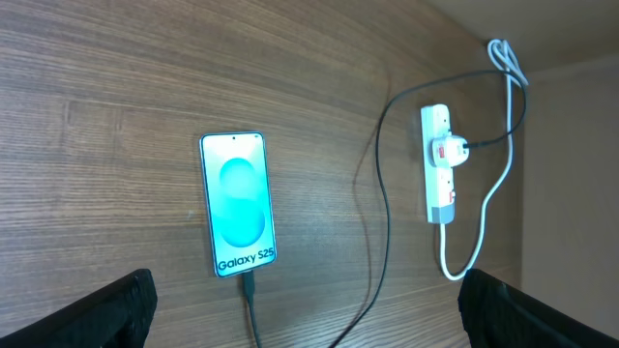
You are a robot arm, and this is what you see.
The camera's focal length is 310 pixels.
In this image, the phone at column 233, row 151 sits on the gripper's left.
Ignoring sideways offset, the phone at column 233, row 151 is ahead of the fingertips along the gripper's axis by 23.4 cm.
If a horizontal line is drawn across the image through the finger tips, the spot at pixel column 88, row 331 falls below it.
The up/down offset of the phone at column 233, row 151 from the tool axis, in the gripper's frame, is 5.0 cm down.
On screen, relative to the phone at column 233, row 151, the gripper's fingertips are lower.
